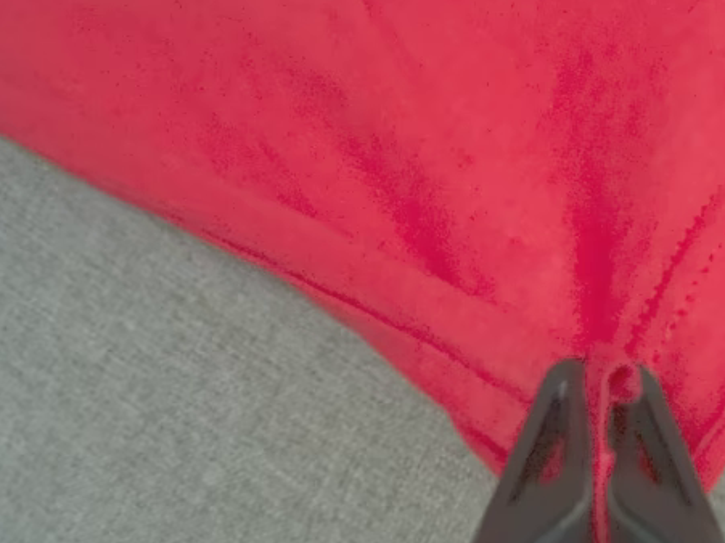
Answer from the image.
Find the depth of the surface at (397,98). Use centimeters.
15.2 cm

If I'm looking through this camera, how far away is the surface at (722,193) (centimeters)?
12.1 cm

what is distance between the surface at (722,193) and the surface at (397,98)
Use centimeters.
6.2 cm

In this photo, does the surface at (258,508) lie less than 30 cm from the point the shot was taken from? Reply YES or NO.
YES

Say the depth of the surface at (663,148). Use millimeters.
128 mm

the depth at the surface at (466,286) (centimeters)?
13.8 cm

